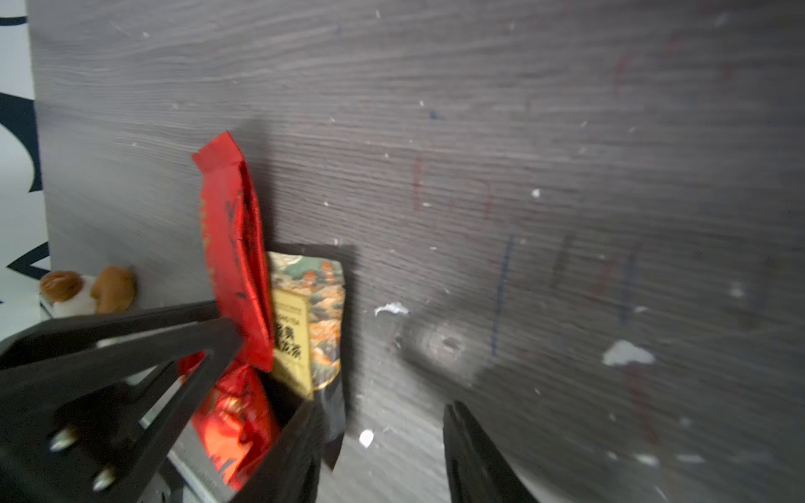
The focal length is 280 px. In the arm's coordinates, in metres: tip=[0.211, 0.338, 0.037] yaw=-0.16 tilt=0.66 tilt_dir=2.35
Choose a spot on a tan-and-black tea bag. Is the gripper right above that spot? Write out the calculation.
Tan-and-black tea bag: pixel (314, 314)
Spot straight below the gripper: (420, 383)
Error right in the picture ≈ -0.044 m
Error up in the picture ≈ 0.023 m
Picture right, in the arm's axes = (cos(yaw), sin(yaw)) = (cos(-0.16), sin(-0.16)) = (0.987, -0.159)
Picture up, in the arm's axes = (-sin(yaw), cos(yaw)) = (0.159, 0.987)
Move = error right × picture right + error up × picture up = -0.044 × (0.987, -0.159) + 0.023 × (0.159, 0.987) = (-0.040, 0.030) m
Target = tip + move = (0.211, 0.338) + (-0.040, 0.030) = (0.171, 0.368) m
Distance to move = √((-0.040)² + 0.030²) = 0.050 m
Lined up (within 0.02 m)? 0.050 ≥ 0.02, so no
